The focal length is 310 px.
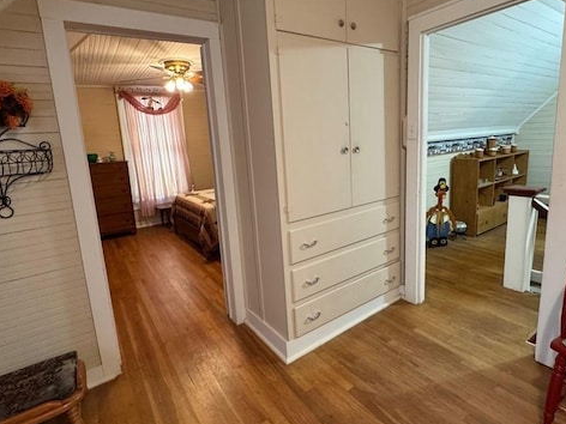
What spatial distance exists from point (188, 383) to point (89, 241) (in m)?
1.00

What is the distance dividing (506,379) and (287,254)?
4.51 feet

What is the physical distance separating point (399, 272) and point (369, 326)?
1.78ft

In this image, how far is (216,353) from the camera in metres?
2.10

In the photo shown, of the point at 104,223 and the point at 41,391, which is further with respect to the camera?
the point at 104,223

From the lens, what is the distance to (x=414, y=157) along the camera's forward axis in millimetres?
2200

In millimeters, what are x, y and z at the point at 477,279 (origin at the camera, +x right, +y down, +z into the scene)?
(1759, 600, 2817)

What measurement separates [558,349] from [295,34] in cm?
190

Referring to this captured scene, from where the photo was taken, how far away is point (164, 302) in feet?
9.13

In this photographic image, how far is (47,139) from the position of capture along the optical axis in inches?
60.8

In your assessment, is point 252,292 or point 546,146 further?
point 546,146

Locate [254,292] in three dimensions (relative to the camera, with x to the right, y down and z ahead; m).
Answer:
(-0.20, 0.57, 2.25)

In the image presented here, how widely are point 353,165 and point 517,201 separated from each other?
1.46 meters

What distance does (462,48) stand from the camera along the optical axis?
2557 mm

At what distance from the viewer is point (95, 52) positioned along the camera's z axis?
115 inches

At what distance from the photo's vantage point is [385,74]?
2058 mm

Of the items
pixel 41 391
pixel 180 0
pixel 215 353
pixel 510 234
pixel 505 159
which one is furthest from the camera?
pixel 505 159

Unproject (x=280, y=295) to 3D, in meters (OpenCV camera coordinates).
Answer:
(-0.02, 0.51, 1.94)

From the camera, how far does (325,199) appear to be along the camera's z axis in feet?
6.28

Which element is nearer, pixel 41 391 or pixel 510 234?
pixel 41 391

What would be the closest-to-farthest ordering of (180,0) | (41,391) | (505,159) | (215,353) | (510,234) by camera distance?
(41,391) → (180,0) → (215,353) → (510,234) → (505,159)

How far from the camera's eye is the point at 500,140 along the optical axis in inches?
184

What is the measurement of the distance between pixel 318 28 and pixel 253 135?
0.71m
